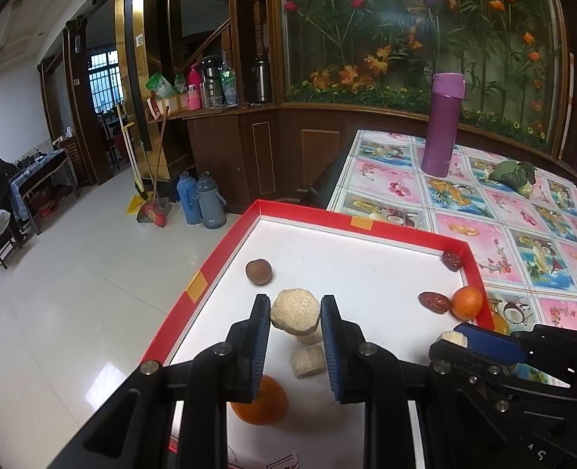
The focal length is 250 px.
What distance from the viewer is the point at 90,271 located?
1.34 m

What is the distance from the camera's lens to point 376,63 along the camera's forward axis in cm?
101.6

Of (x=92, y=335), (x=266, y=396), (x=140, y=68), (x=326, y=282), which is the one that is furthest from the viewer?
(x=140, y=68)

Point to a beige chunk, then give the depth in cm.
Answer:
(295, 313), 11.9 cm

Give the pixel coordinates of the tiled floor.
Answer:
(56, 287)

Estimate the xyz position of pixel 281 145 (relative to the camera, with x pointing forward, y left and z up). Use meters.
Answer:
(1.479, 0.048, 0.551)

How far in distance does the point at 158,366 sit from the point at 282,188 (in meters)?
1.64

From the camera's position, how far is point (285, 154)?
150.4 centimetres

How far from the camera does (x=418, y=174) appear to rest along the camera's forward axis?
1.461 feet

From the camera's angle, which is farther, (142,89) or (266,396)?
(142,89)

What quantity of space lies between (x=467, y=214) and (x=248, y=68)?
1.48 m

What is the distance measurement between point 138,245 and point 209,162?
0.78 m

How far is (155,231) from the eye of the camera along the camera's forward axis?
65.07 inches

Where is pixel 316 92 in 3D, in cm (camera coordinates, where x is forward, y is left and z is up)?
(125.4, -15.2, 81.5)

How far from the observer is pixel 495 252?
10.11 inches

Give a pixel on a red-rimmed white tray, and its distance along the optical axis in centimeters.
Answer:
(378, 230), 26.8 centimeters

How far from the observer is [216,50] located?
1422mm

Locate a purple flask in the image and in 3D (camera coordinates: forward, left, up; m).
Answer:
(441, 124), at (0.379, -0.292, 0.213)

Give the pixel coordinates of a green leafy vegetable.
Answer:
(511, 177)

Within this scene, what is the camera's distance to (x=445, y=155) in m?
0.41

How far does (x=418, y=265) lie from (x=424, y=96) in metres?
1.30

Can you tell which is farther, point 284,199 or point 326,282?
point 284,199
